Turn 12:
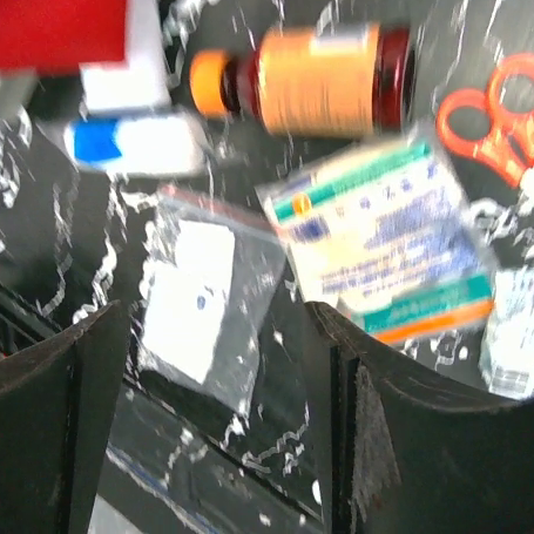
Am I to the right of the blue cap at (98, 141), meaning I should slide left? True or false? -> true
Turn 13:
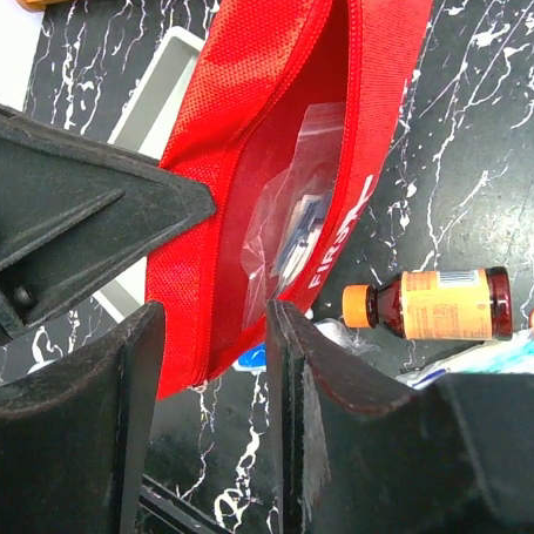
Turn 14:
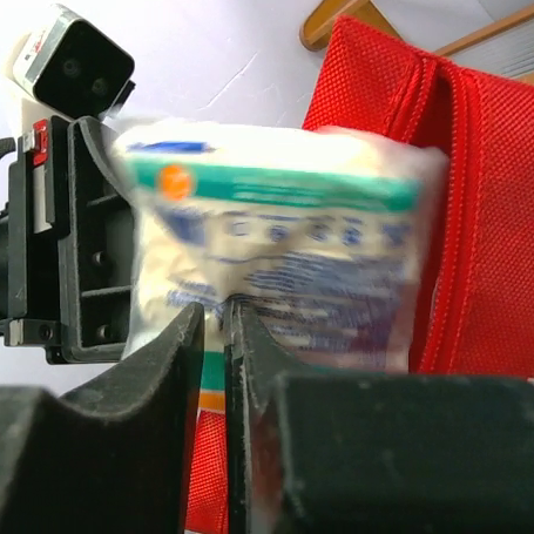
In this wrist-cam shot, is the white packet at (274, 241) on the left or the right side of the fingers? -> right
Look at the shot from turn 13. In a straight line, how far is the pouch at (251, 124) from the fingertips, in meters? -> 0.063 m
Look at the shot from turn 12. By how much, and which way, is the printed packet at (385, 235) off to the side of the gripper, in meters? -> right 0.078 m
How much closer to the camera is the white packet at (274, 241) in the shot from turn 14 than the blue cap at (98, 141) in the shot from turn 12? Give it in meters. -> 0.134 m
